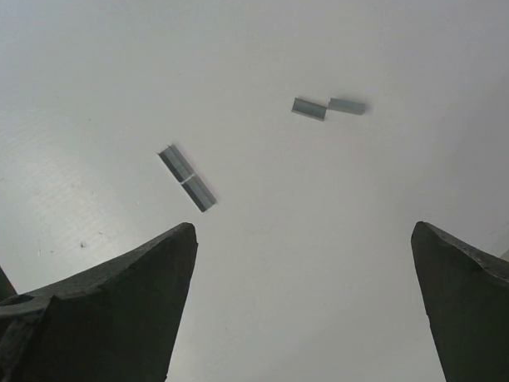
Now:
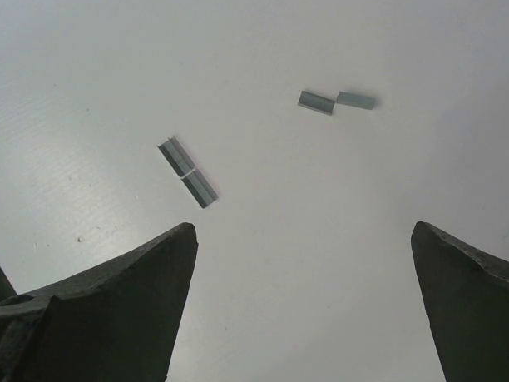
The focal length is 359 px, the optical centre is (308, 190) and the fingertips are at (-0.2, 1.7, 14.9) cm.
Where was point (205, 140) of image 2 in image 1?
[203, 146]
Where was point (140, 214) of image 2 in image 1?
[141, 219]
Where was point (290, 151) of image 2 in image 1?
[285, 155]
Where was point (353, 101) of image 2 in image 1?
[343, 107]
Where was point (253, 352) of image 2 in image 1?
[252, 351]
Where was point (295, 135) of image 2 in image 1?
[290, 140]
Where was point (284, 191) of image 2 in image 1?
[280, 194]
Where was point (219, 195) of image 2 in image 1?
[218, 200]
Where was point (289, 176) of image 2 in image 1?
[284, 179]
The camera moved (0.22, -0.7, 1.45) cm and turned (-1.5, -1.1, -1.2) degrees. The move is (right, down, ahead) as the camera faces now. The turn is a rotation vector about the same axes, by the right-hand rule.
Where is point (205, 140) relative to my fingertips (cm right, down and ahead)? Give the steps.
Same point in image 1: (203, 146)
Lens distortion: small
With the camera's turn undone = (203, 146) rotated by (1.5, 1.1, 1.2) degrees = (211, 135)
Shift in x = 211 - 205 = 6 px, too small to triangulate
Depth: about 33.0 cm
Right of the camera = (x - centre x) * depth / focal length = (205 - 308) * 33.0 / 359 = -9.5 cm
Down from the camera = (y - centre y) * depth / focal length = (140 - 190) * 33.0 / 359 = -4.6 cm
From the fingertips = (right, down, depth) - fingertips = (-9.5, -4.6, 33.0) - (-0.2, 1.7, 14.9) = (-9.3, -6.3, 18.1) cm
Would the fingertips close on that exact spot? no
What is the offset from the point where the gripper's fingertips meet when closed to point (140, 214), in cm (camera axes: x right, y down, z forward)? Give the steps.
Same point in image 1: (141, 219)
Lens distortion: small
With the camera's turn undone = (141, 219) rotated by (1.5, 1.1, 1.2) degrees = (149, 206)
Shift in x = 149 - 140 = 9 px, too small to triangulate
Depth: about 32.3 cm
Right of the camera: about -15.3 cm
Down from the camera: about 2.2 cm
From the fingertips = (right, down, depth) - fingertips = (-15.3, 2.2, 32.3) - (-0.2, 1.7, 14.9) = (-15.1, 0.5, 17.4) cm
Would the fingertips close on that exact spot? no
